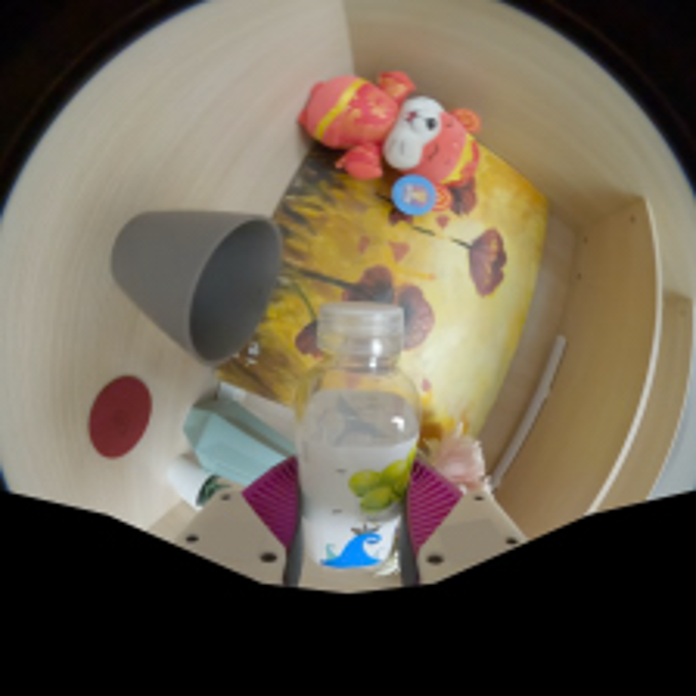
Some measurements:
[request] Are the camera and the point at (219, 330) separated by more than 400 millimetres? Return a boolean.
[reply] False
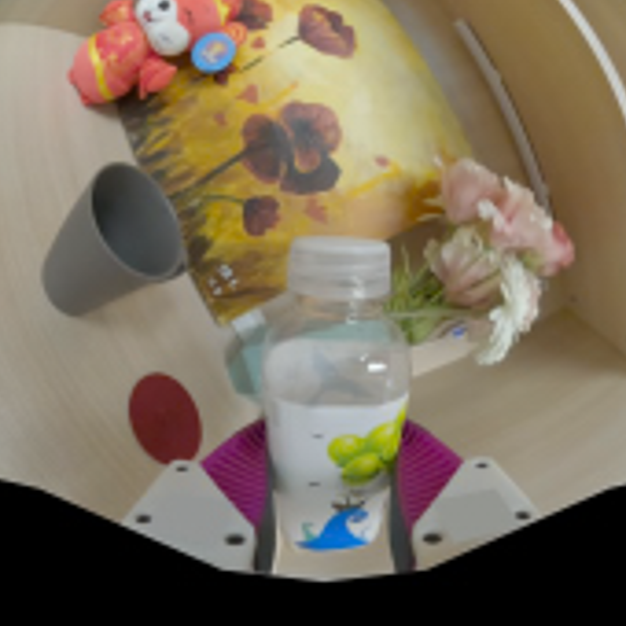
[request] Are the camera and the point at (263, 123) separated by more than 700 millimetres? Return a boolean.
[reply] False
